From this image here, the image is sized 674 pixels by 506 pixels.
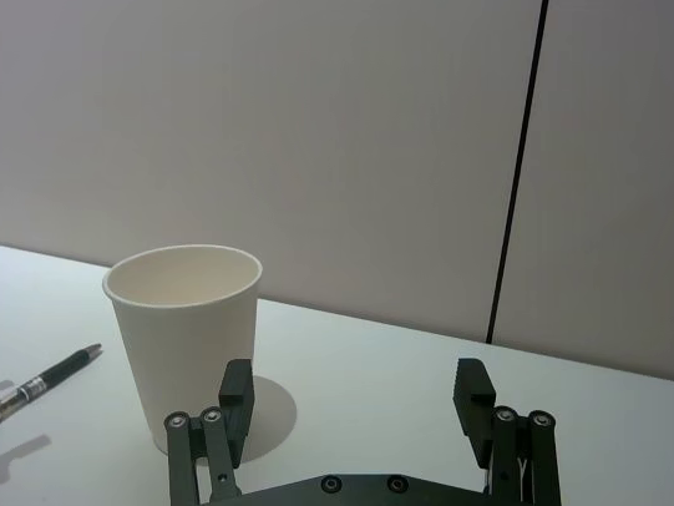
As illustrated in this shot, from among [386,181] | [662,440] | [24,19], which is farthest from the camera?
[24,19]

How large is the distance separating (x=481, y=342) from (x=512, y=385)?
6.8 cm

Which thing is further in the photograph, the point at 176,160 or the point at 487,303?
the point at 176,160

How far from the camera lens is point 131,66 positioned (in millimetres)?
460

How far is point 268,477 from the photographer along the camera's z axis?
282 millimetres

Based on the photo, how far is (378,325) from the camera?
45.5 centimetres

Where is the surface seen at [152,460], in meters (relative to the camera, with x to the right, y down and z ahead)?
(-0.113, 0.127, 0.291)

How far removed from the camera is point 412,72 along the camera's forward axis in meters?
0.379

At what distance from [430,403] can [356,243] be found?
0.519ft

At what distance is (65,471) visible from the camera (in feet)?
0.917

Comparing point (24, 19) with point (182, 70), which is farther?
point (24, 19)

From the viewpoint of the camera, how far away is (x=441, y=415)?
34.0 cm

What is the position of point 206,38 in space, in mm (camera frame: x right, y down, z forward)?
(-113, -186, 425)

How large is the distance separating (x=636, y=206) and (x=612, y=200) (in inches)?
0.65

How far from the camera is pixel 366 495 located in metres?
0.116

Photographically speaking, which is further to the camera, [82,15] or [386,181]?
[82,15]

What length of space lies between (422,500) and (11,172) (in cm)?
62.3

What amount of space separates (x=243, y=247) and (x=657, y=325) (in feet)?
1.199

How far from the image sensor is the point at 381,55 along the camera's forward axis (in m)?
0.382

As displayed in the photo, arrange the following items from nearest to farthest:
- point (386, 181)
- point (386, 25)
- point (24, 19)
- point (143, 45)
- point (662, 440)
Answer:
point (662, 440) < point (386, 25) < point (386, 181) < point (143, 45) < point (24, 19)

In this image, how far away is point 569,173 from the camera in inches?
14.42

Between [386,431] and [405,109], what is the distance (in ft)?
0.797

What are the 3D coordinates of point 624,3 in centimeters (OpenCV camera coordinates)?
(18.4, -15.9, 32.1)
